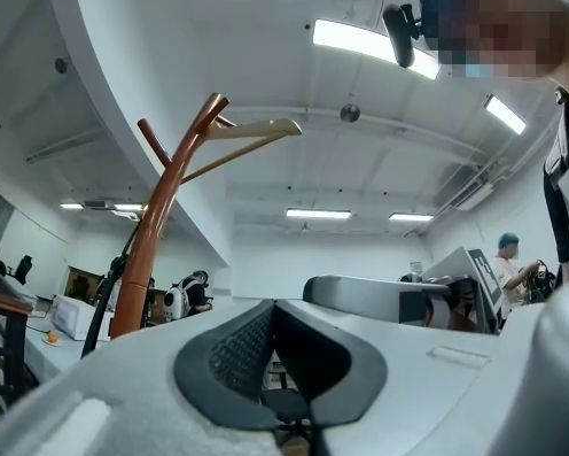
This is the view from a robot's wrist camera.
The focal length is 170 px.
Question: Estimate how far from the lens the spot at pixel [162, 256] is. I need it in feet.
Answer: 11.7

Question: Work out which of the spot at pixel [178, 163] and the spot at pixel [332, 120] is closer to the camera.
Answer: spot at pixel [178, 163]

Question: How far off is the spot at pixel [376, 270] from whoever took this picture (feet)?
Answer: 13.3

Question: Would the spot at pixel [402, 165] be more than 17 feet from the camera in this shot? True or false?
Answer: False

Question: What is the depth value of the spot at pixel [301, 144] (feet)?
Answer: 7.9

Question: camera to the spot at pixel [205, 244] distance pls
I need it in feet.
Answer: 8.3

Question: What is the distance between the spot at pixel [205, 244] and the spot at pixel [376, 270], measured point to point (feet)?
Answer: 12.8

